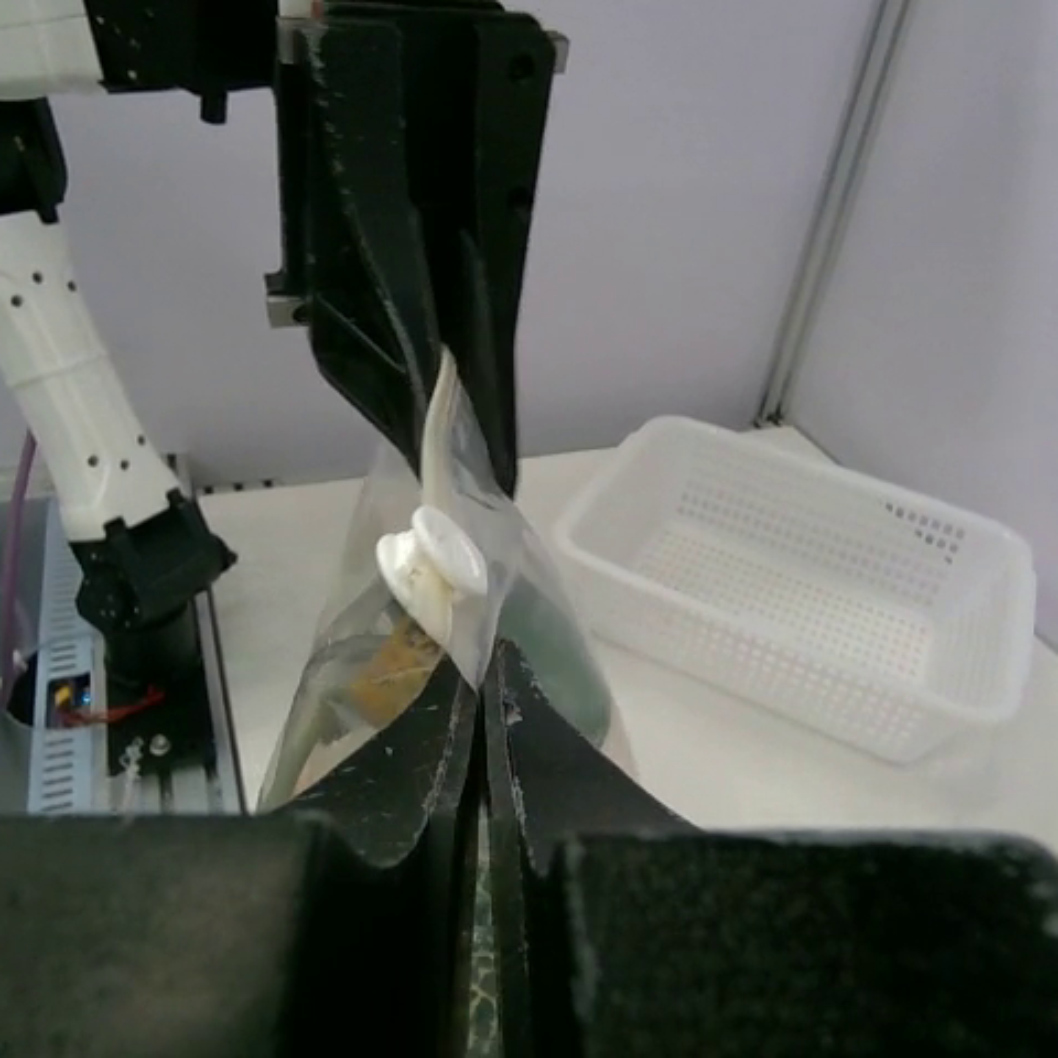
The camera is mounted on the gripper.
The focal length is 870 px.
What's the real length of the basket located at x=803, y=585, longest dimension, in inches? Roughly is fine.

14

